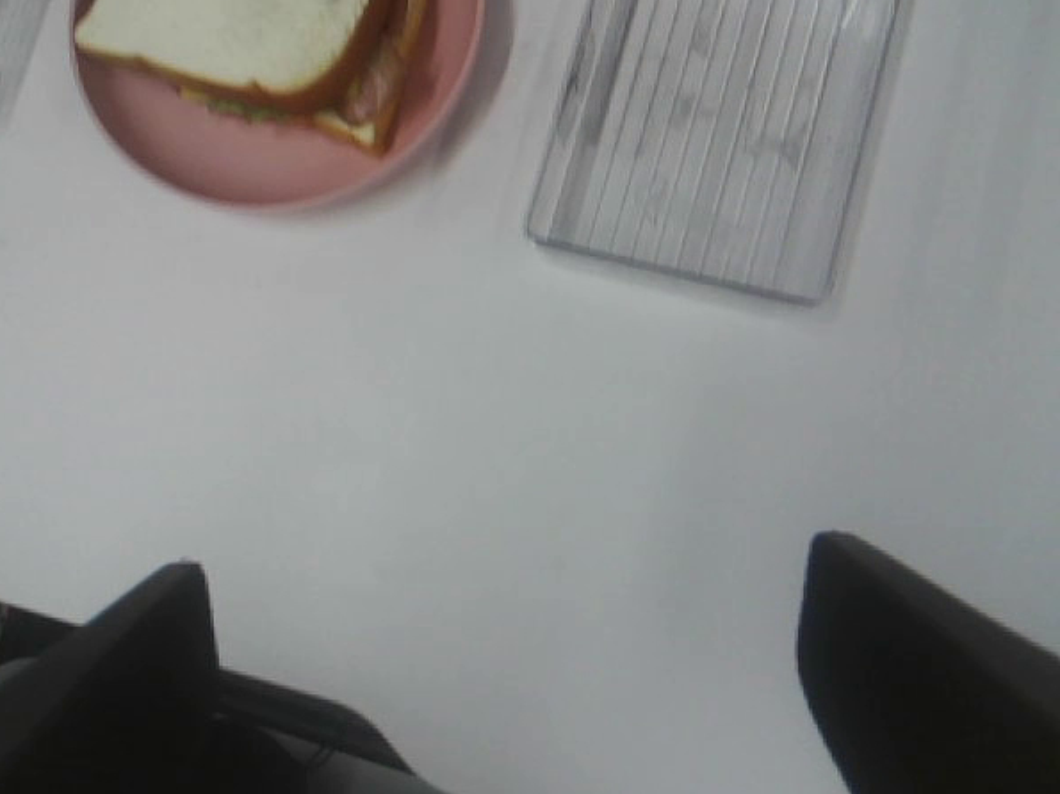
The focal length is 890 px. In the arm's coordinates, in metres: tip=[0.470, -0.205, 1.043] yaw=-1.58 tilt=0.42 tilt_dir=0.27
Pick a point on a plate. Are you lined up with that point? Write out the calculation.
Plate: at (227, 159)
Spot straight below the gripper: (551, 471)
Gap right in the image ~ -0.162 m
Gap up in the image ~ 0.155 m
Image right, in the arm's axes = (cos(yaw), sin(yaw)) = (cos(-1.58), sin(-1.58)) = (-0.009, -1.000)
Image up, in the arm's axes = (-sin(yaw), cos(yaw)) = (1.000, -0.009)
Move = gap right * image right + gap up * image up = -0.162 * (-0.009, -1.000) + 0.155 * (1.000, -0.009) = (0.156, 0.161) m
Target = tip + move = (0.470, -0.205) + (0.156, 0.161) = (0.626, -0.044) m
Length of the move = sqrt(0.156**2 + 0.161**2) = 0.224 m
Lined up (within 0.02 m)? 0.224 >= 0.02, so no
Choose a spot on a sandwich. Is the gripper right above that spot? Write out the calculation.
Sandwich: at (305, 56)
Spot straight below the gripper: (551, 471)
Gap right in the image ~ -0.109 m
Gap up in the image ~ 0.187 m
Image right, in the arm's axes = (cos(yaw), sin(yaw)) = (cos(-1.58), sin(-1.58)) = (-0.009, -1.000)
Image up, in the arm's axes = (-sin(yaw), cos(yaw)) = (1.000, -0.009)
Move = gap right * image right + gap up * image up = -0.109 * (-0.009, -1.000) + 0.187 * (1.000, -0.009) = (0.188, 0.107) m
Target = tip + move = (0.470, -0.205) + (0.188, 0.107) = (0.658, -0.098) m
Length of the move = sqrt(0.188**2 + 0.107**2) = 0.216 m
Lined up (within 0.02 m)? 0.216 >= 0.02, so no
